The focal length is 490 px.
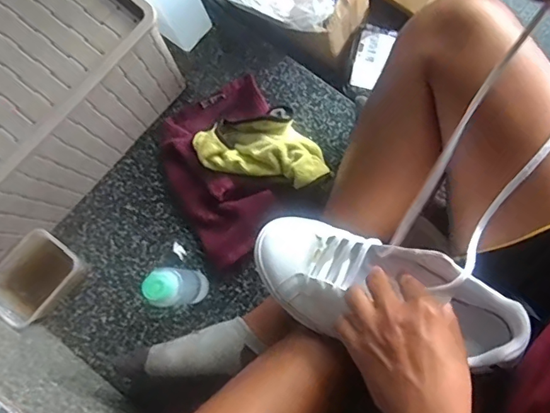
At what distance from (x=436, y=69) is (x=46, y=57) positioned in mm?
433

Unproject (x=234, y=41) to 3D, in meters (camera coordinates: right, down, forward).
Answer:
(-0.058, -0.254, 0.754)

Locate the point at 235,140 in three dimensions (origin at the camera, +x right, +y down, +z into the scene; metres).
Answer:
(-0.051, -0.093, 0.688)

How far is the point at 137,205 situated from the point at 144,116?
124mm

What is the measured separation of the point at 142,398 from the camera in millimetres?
678

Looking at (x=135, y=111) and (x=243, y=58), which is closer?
(x=135, y=111)

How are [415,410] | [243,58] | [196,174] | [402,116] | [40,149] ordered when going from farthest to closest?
[243,58]
[196,174]
[40,149]
[402,116]
[415,410]

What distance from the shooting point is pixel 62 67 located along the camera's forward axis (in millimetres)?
579

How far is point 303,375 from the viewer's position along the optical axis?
0.48 m

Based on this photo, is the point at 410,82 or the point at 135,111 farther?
the point at 135,111

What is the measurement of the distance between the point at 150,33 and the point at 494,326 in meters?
0.51

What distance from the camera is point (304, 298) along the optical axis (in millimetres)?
507

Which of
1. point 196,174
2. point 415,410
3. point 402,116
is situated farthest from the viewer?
point 196,174

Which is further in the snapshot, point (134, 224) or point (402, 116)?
point (134, 224)

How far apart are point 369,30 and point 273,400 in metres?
0.61

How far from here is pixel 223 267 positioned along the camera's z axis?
680 millimetres

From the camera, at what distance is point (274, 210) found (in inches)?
26.36

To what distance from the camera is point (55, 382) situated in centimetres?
60.5

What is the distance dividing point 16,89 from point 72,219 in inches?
8.22

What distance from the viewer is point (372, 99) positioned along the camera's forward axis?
1.779 feet

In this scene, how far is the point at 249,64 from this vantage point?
746 millimetres

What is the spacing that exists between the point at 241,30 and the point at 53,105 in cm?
30.8

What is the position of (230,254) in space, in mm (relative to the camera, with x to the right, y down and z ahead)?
(-55, 63, 673)
